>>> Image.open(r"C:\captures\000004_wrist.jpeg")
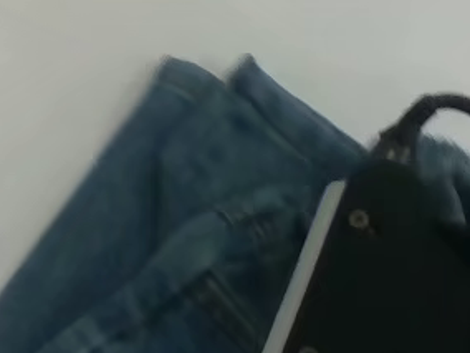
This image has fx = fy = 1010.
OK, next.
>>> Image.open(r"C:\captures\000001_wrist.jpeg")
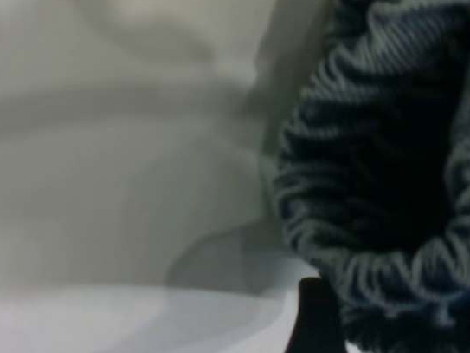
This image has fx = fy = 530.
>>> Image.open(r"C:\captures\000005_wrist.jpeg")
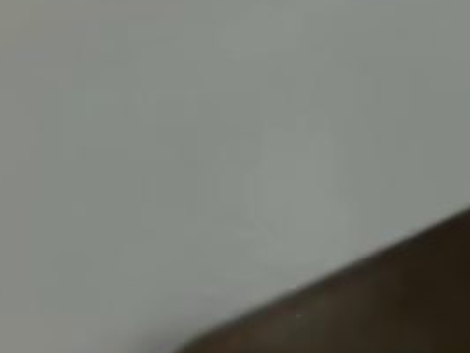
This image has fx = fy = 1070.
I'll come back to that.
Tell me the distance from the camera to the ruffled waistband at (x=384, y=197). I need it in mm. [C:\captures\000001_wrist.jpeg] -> Approximately 131 mm.
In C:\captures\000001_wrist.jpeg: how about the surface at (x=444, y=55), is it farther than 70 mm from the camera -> Yep.
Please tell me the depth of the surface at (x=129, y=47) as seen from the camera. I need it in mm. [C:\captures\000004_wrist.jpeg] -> Approximately 428 mm.
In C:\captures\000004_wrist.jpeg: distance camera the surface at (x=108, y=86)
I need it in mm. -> Approximately 417 mm.
